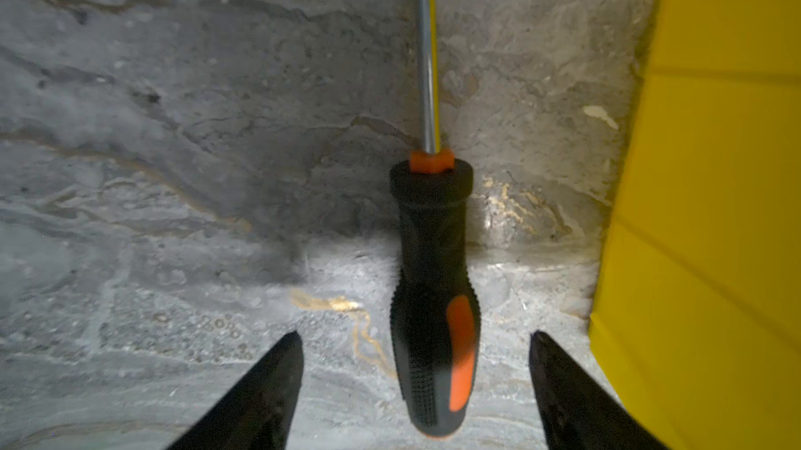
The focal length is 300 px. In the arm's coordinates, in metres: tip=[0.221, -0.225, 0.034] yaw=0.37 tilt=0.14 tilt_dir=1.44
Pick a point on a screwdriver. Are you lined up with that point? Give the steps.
Screwdriver: at (435, 315)
Going straight down, the gripper lands at: (418, 359)
Gap right in the image: about 0.005 m
Gap up in the image: about 0.015 m
Image right, in the arm's axes = (cos(yaw), sin(yaw)) = (cos(0.37), sin(0.37)) = (0.932, 0.362)
Image up, in the arm's axes = (-sin(yaw), cos(yaw)) = (-0.362, 0.932)
Move = gap right * image right + gap up * image up = 0.005 * (0.932, 0.362) + 0.015 * (-0.362, 0.932) = (-0.001, 0.016) m
New position = tip + move = (0.221, -0.225) + (-0.001, 0.016) = (0.220, -0.209) m
Length of the move = sqrt((-0.001)^2 + 0.016^2) = 0.016 m
Lined up (within 0.02 m)? 0.016 < 0.02, so yes
